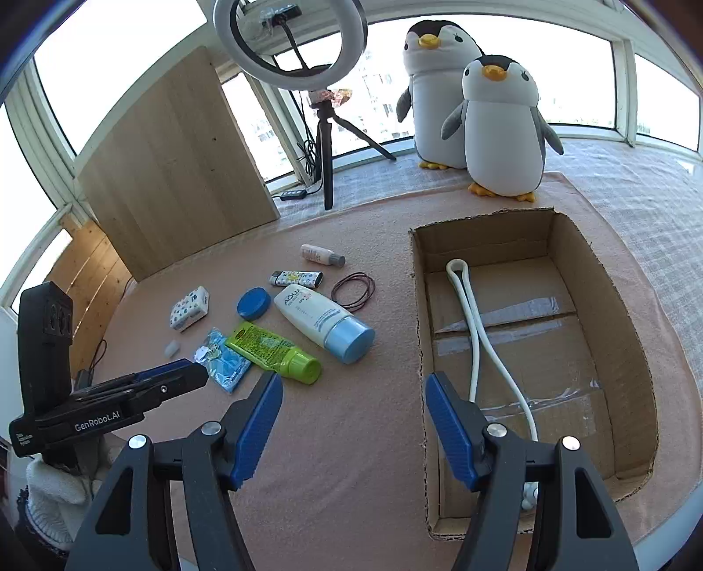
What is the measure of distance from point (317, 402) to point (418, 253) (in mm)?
176

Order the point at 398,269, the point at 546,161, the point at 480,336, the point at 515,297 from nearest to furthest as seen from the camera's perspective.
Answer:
the point at 480,336 < the point at 515,297 < the point at 398,269 < the point at 546,161

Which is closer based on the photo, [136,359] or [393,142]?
[136,359]

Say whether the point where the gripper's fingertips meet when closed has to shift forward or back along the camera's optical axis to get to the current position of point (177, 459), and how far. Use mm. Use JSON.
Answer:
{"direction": "back", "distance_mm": 68}

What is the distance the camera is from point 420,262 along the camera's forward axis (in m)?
0.263

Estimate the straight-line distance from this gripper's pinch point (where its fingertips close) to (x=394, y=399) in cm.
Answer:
11.5

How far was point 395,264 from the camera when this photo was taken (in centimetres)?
32.5

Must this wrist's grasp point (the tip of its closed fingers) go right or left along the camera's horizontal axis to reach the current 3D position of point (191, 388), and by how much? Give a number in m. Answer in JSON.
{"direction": "left", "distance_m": 0.120}

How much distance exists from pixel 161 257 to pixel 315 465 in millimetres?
662

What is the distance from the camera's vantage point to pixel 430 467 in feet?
0.452

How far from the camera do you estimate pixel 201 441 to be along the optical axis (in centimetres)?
6.6

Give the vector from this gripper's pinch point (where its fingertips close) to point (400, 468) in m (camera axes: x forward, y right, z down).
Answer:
(0.059, 0.038, 0.095)

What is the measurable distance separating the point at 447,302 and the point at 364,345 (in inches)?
3.71

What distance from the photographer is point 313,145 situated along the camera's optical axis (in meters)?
0.468

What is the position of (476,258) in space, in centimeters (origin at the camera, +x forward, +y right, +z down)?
(26.9, 13.3, -5.0)

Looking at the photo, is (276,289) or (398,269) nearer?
(398,269)

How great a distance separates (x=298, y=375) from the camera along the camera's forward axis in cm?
25.0

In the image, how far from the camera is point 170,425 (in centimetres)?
28.7

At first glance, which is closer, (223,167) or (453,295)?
(453,295)

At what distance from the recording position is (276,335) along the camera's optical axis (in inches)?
12.08

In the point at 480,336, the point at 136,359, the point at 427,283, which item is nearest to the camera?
the point at 480,336

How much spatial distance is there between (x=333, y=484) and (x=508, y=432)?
182 millimetres

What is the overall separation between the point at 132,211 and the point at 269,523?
28.60 inches

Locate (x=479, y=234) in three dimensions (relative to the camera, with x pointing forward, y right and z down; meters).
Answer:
(0.249, 0.129, -0.072)

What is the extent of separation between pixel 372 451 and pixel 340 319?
128 millimetres

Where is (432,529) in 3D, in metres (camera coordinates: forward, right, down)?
(0.108, 0.045, 0.126)

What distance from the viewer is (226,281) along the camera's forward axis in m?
0.436
